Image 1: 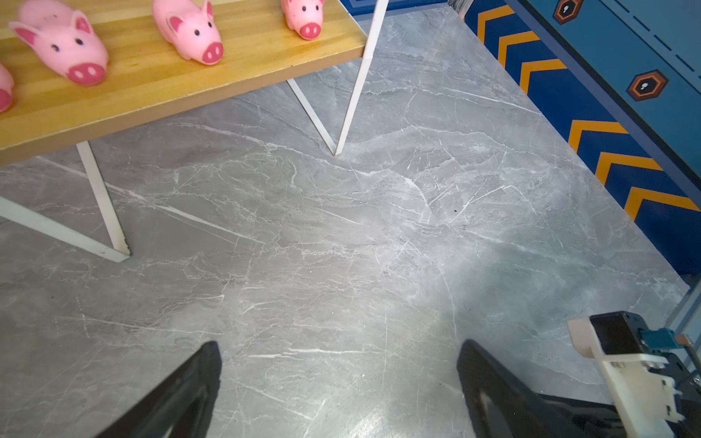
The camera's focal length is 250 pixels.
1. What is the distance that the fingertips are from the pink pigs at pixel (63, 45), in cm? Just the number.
21.1
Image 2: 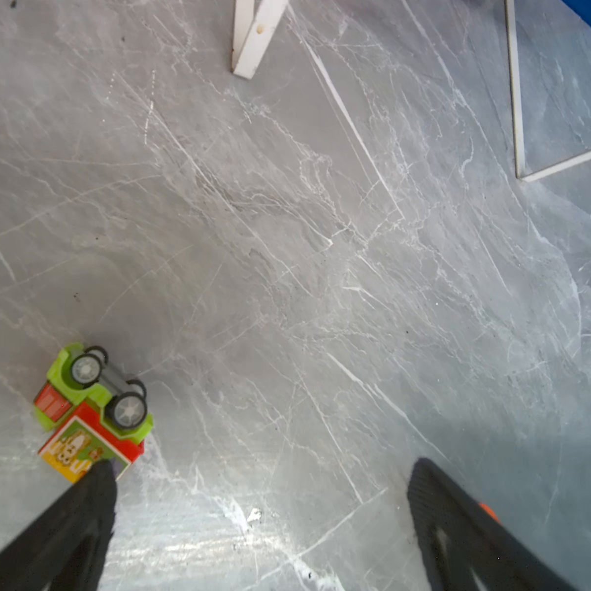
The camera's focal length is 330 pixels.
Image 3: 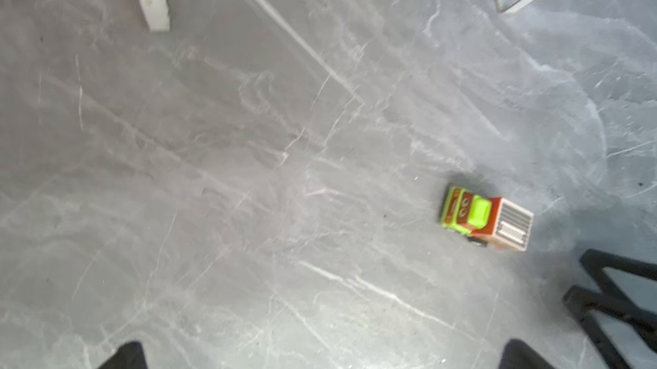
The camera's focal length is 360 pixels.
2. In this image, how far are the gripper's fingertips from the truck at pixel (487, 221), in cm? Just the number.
19.2
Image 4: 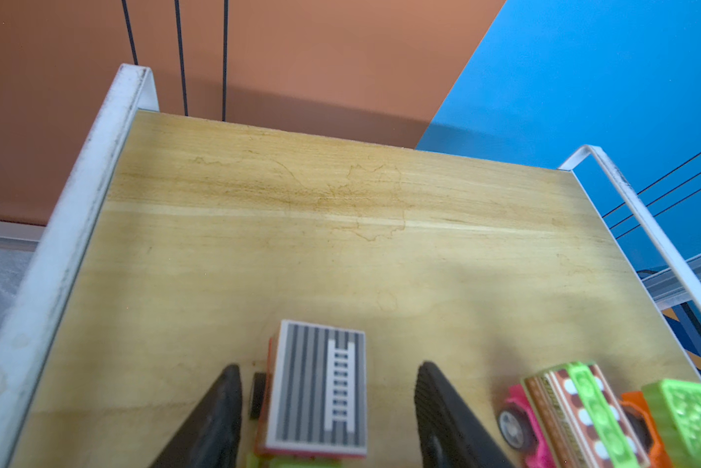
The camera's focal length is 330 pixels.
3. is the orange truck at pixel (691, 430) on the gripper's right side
Yes
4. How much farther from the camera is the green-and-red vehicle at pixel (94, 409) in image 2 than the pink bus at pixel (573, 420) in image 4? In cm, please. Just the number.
2.1
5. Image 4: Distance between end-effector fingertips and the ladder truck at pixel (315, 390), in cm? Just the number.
0.8
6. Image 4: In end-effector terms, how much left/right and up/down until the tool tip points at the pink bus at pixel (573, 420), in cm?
7.9 right / 2.1 down
